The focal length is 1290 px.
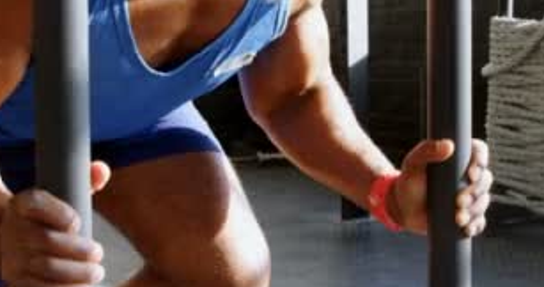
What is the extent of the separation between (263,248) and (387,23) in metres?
3.74

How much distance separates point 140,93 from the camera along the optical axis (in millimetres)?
1469

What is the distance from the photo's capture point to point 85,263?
83cm

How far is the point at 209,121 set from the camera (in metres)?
6.06

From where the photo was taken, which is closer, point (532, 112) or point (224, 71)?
point (224, 71)

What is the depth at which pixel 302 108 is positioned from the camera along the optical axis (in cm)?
167

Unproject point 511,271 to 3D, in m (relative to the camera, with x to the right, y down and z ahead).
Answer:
(0.62, 0.34, 3.37)

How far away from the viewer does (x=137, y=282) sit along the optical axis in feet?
5.78

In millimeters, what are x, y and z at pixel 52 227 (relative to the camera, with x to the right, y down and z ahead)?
(-141, 54, 822)

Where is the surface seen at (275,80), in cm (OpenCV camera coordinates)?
(0, -8, 168)

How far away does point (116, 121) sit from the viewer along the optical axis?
5.15 feet

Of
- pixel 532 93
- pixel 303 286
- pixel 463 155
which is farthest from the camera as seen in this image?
pixel 532 93

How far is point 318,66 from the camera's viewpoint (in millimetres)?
1663

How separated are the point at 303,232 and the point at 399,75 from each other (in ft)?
4.94

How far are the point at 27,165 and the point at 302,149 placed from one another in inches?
14.5

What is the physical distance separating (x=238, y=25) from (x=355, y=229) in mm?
2670

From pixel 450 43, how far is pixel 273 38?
0.64m

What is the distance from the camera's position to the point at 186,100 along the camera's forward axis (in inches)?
63.8

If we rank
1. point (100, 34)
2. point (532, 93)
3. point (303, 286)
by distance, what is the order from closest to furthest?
point (100, 34), point (303, 286), point (532, 93)

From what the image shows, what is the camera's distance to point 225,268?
169cm

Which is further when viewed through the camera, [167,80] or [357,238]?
[357,238]

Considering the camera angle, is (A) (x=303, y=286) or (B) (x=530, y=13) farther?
(B) (x=530, y=13)

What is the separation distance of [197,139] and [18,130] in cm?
29
